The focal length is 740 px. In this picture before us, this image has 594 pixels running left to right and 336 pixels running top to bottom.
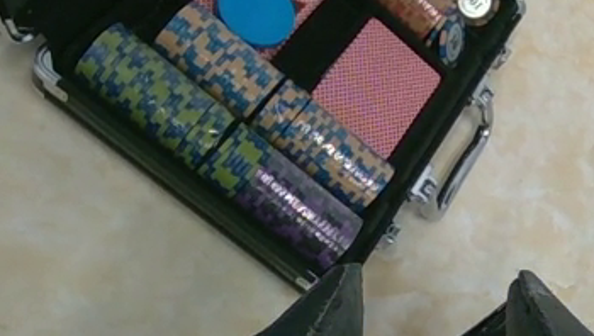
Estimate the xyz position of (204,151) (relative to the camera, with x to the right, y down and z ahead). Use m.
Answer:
(-0.048, -0.008, 0.412)

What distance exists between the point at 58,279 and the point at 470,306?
0.837ft

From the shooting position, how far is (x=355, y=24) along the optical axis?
0.515m

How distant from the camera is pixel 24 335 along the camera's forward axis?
39.0cm

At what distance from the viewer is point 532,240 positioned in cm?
52.5

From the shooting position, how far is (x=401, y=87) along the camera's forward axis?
50.3 centimetres

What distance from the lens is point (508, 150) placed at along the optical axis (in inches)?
21.55

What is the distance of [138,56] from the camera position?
0.415m

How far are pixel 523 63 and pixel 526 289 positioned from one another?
499 millimetres

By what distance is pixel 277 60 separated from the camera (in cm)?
48.2

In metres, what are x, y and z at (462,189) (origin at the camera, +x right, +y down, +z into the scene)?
(0.120, 0.015, 0.519)

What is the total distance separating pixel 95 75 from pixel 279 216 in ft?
0.397

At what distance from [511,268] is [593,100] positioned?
189mm

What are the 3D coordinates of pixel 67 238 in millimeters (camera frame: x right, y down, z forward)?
(-119, 38, 414)

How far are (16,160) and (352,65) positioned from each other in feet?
0.683

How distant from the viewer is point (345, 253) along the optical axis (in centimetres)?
42.6

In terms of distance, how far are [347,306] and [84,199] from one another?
327mm

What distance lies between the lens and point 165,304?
16.47 inches
